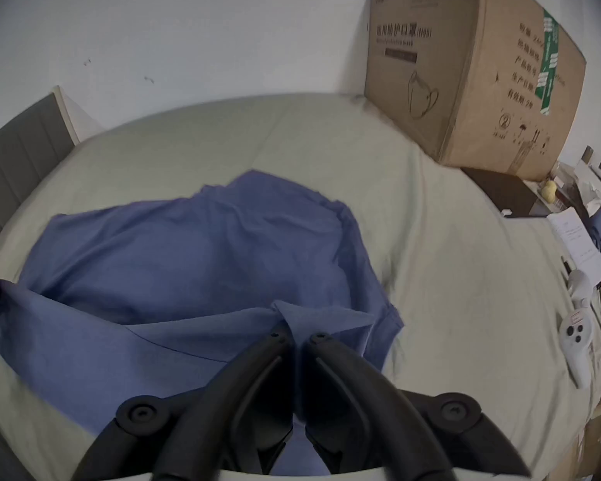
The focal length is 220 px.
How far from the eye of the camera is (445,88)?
31.6 centimetres

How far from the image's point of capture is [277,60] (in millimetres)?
670

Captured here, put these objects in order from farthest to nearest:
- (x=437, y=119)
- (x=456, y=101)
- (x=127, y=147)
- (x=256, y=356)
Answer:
(x=127, y=147)
(x=437, y=119)
(x=456, y=101)
(x=256, y=356)

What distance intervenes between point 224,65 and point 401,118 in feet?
2.30

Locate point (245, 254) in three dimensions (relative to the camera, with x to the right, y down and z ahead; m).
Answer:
(-0.058, 0.015, 0.229)

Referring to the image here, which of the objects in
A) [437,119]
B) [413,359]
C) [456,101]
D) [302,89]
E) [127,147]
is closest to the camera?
[413,359]

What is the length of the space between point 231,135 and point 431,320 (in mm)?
522

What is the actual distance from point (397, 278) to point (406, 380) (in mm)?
106

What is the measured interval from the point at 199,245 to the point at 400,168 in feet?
1.17

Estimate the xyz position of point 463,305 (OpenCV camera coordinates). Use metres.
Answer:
(0.180, 0.073, 0.195)

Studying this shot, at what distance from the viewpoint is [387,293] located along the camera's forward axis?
21.1cm

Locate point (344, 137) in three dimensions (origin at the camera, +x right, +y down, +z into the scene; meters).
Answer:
(0.098, -0.228, 0.448)

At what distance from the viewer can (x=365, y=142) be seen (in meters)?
0.44

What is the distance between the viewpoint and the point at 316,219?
25.8 centimetres

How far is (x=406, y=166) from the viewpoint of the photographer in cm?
37.5

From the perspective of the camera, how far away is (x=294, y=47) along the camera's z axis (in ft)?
2.08

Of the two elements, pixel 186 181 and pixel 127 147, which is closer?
pixel 186 181

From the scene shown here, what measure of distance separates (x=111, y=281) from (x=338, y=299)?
27.1cm

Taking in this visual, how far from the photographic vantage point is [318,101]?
663 millimetres

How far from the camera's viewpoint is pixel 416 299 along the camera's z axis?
0.20 m

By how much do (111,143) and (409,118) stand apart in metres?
0.99

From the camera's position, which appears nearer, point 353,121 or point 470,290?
point 470,290

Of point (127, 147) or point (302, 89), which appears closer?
point (127, 147)
